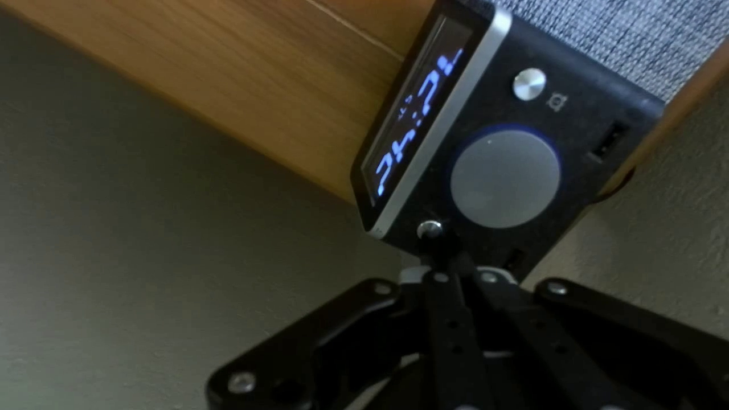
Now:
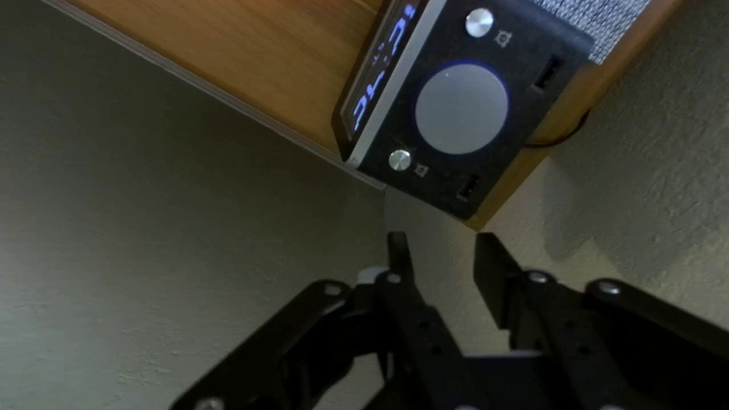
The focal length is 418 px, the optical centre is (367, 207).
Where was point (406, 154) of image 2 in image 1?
[438, 224]
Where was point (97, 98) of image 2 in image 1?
[108, 127]
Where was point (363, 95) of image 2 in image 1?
[388, 153]
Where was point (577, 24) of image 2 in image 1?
[630, 72]
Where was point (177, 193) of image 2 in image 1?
[186, 226]
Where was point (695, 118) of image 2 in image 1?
out of view
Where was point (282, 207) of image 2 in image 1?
[294, 239]
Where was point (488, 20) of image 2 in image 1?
[540, 82]
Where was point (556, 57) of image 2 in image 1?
[619, 123]
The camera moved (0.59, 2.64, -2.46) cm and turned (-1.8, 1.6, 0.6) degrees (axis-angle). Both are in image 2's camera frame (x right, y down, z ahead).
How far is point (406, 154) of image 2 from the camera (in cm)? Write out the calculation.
Match in image 1: (438, 224)
Lens distortion: small
Without the rotation = (438, 224) rotated by (1.8, -1.6, -0.6) degrees = (426, 210)
Parallax in y = 210 - 154 = 56 px
Pixels from centre = 210 - 207 = 3 px
Depth = (focal length · move down - pixels from centre · move ahead) / parallax = (418 · 2.64 - 3 · (-2.46)) / 56 = (1103.52 - (-7.38)) / 56 = 1110.9 / 56 = 19.8 cm
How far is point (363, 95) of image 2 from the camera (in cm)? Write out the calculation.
Match in image 1: (388, 153)
Lens distortion: small
Without the rotation = (388, 153) rotated by (1.8, -1.6, -0.6) degrees = (376, 139)
Parallax in y = 139 - 95 = 44 px
Pixels from centre = 139 - 207 = -68 px
Depth = (focal length · move down - pixels from centre · move ahead) / parallax = (418 · 2.64 - (-68) · (-2.46)) / 44 = (1103.52 - 167.28) / 44 = 936.24 / 44 = 21.3 cm
